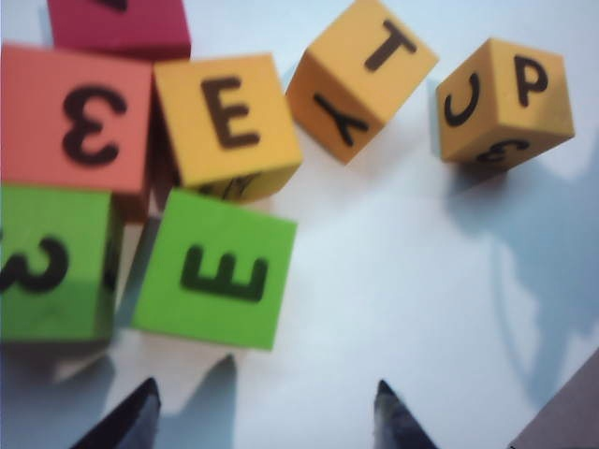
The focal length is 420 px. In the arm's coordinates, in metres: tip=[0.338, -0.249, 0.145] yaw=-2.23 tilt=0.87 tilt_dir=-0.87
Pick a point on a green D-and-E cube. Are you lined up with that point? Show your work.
Green D-and-E cube: at (212, 287)
Going straight down, the gripper lands at: (226, 383)
Offset right in the image ~ -0.012 m
Offset up in the image ~ 0.034 m
Image right, in the arm's axes = (cos(yaw), sin(yaw)) = (cos(-2.23), sin(-2.23)) = (-0.612, -0.790)
Image up, in the arm's axes = (-sin(yaw), cos(yaw)) = (0.790, -0.612)
Move = offset right * image right + offset up * image up = -0.012 * (-0.612, -0.790) + 0.034 * (0.790, -0.612) = (0.034, -0.011) m
Target = tip + move = (0.338, -0.249) + (0.034, -0.011) = (0.372, -0.260) m
Distance to move = sqrt(0.034**2 + (-0.011)**2) = 0.036 m
Lined up (within 0.02 m)? 0.036 >= 0.02, so no
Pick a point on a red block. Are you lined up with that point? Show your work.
Red block: at (134, 28)
Going straight down, the gripper lands at: (226, 383)
Offset right in the image ~ -0.053 m
Offset up in the image ~ 0.130 m
Image right, in the arm's axes = (cos(yaw), sin(yaw)) = (cos(-2.23), sin(-2.23)) = (-0.612, -0.790)
Image up, in the arm's axes = (-sin(yaw), cos(yaw)) = (0.790, -0.612)
Move = offset right * image right + offset up * image up = -0.053 * (-0.612, -0.790) + 0.130 * (0.790, -0.612) = (0.135, -0.038) m
Target = tip + move = (0.338, -0.249) + (0.135, -0.038) = (0.473, -0.287) m
Distance to move = sqrt(0.135**2 + (-0.038)**2) = 0.140 m
Lined up (within 0.02 m)? 0.140 >= 0.02, so no
